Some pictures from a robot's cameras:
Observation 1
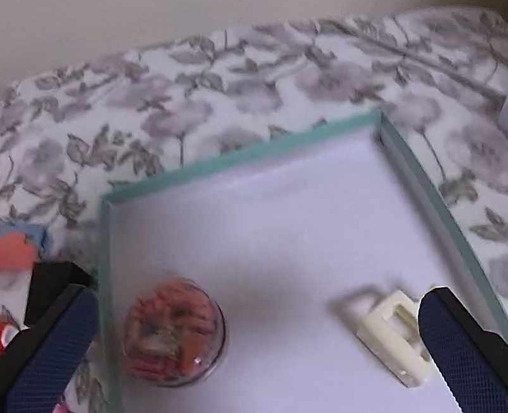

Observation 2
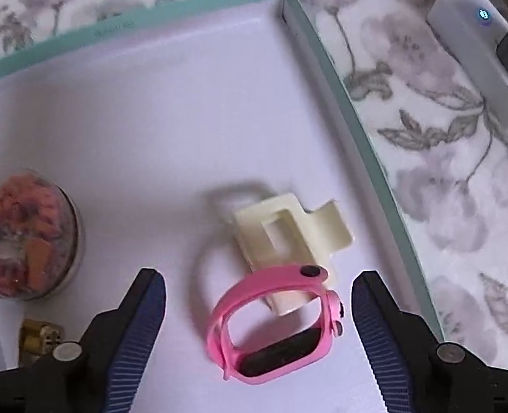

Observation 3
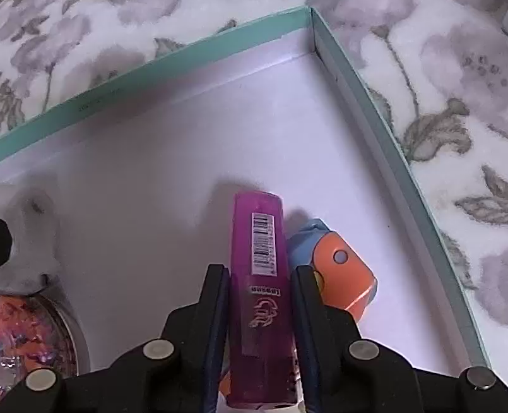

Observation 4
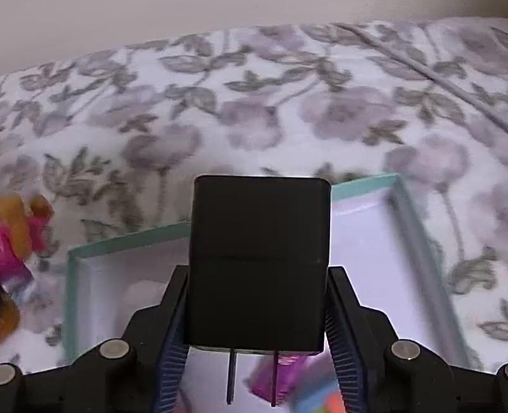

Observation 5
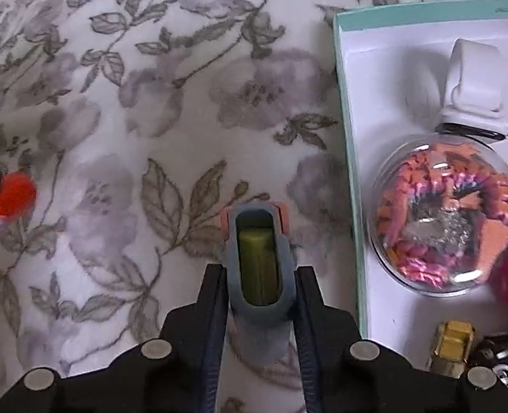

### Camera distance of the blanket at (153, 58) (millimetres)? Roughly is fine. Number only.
263

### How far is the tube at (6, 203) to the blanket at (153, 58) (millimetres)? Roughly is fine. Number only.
162

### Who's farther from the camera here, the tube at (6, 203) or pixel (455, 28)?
pixel (455, 28)

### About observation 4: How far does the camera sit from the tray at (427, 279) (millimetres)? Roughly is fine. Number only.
221

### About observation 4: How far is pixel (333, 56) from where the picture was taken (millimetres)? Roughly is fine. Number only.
340

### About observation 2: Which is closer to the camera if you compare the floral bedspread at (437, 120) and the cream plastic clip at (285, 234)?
cream plastic clip

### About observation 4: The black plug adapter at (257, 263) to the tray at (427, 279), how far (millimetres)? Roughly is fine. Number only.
160

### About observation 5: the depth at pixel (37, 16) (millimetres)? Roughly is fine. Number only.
349

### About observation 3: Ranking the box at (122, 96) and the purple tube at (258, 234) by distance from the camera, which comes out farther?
box

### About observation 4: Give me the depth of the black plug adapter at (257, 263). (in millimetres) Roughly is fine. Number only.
105

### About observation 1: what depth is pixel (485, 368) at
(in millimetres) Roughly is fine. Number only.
70

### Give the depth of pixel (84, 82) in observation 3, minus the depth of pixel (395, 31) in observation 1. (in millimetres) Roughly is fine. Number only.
-180

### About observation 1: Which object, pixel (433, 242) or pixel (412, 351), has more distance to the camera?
pixel (433, 242)

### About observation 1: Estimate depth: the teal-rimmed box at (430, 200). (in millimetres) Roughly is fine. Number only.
248

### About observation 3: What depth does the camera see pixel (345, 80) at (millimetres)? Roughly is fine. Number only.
165

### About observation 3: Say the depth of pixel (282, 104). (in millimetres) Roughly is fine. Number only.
184

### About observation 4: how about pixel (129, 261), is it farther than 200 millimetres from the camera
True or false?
true

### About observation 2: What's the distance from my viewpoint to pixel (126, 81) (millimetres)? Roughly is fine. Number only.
228

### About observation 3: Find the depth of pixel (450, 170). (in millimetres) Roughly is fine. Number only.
162

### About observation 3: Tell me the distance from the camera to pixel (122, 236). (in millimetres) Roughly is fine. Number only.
179

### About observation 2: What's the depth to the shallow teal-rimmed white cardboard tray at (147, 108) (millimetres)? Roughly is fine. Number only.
224

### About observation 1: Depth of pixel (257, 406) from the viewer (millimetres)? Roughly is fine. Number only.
211

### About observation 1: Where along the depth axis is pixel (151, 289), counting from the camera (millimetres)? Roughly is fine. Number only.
242

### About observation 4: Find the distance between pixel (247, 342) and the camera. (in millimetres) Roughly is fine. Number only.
100

